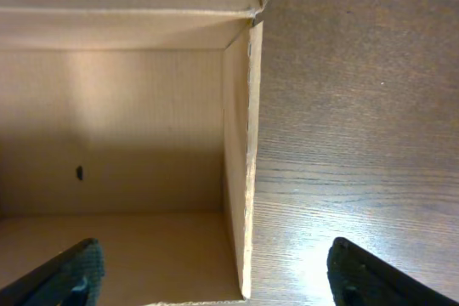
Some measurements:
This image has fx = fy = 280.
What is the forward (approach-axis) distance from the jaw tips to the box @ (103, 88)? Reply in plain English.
Along the gripper's pointing direction, the box @ (103, 88) lies ahead of the fingertips by 13.5 centimetres.

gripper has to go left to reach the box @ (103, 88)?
yes

